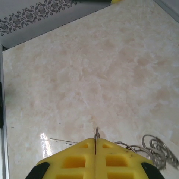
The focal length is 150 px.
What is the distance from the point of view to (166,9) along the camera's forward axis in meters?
0.587

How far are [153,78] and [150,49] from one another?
4.72 inches

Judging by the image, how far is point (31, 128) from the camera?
1.529ft

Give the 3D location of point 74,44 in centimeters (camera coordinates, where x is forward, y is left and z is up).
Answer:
(60.1, 6.2, 18.3)

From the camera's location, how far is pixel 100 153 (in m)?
0.070

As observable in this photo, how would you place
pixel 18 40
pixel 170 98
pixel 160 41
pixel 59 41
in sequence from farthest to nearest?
1. pixel 18 40
2. pixel 59 41
3. pixel 160 41
4. pixel 170 98

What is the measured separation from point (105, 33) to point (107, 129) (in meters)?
0.384

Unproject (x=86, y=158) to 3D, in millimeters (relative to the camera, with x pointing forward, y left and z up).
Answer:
(68, 1, -32)

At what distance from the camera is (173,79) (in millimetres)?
436

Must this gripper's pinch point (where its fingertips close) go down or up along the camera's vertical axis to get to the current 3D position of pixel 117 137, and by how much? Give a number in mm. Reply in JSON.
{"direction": "down", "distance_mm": 94}

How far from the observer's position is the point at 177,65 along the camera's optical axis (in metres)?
0.455

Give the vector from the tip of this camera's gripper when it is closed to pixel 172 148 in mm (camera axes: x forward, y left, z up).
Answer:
(260, -203, -111)

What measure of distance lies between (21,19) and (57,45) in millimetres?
197

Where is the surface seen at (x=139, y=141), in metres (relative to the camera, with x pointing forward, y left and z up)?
(0.378, -0.130, -0.137)

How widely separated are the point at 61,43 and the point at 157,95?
42.6cm

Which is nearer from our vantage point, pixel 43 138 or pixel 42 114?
pixel 43 138

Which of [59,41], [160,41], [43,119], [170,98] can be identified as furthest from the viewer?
[59,41]

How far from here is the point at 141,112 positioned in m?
0.413

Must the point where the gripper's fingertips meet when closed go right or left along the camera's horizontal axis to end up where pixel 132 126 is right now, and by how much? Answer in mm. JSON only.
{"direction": "right", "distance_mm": 115}

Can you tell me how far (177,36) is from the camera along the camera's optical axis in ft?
1.665

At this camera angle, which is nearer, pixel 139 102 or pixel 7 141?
pixel 139 102

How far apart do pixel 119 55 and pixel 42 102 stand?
1.032 ft

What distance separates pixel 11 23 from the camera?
644mm

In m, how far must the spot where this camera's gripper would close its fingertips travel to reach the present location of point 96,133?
0.331

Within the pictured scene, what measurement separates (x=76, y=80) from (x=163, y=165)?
1.157 ft

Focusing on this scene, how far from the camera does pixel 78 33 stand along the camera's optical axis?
0.626 meters

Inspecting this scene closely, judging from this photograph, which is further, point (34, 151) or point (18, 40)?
point (18, 40)
